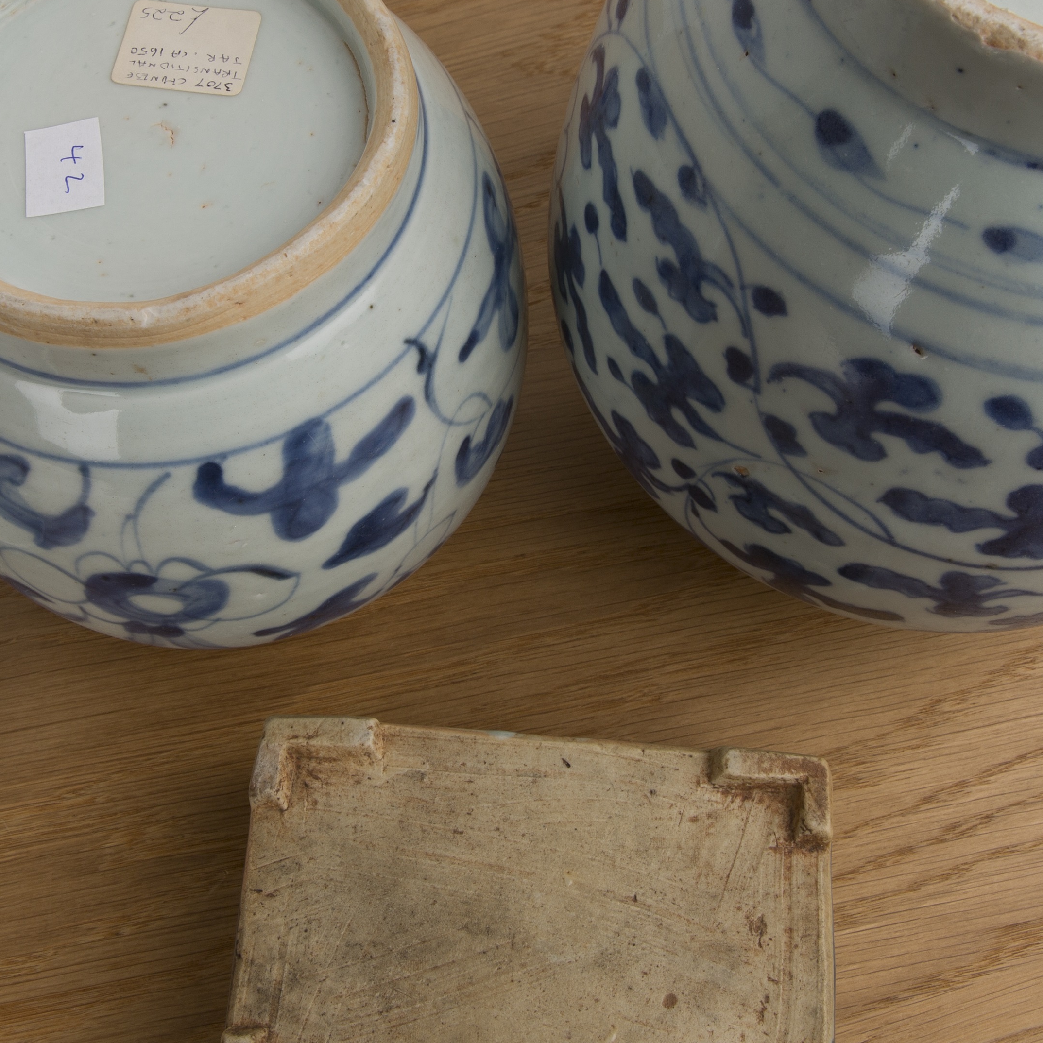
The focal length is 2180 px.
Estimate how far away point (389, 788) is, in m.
0.496
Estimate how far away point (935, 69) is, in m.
0.372
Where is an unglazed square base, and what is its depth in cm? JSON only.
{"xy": [536, 955], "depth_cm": 47.8}
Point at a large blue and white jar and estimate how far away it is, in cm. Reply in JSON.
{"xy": [1006, 127], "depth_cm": 37.3}
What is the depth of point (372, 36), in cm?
44.7
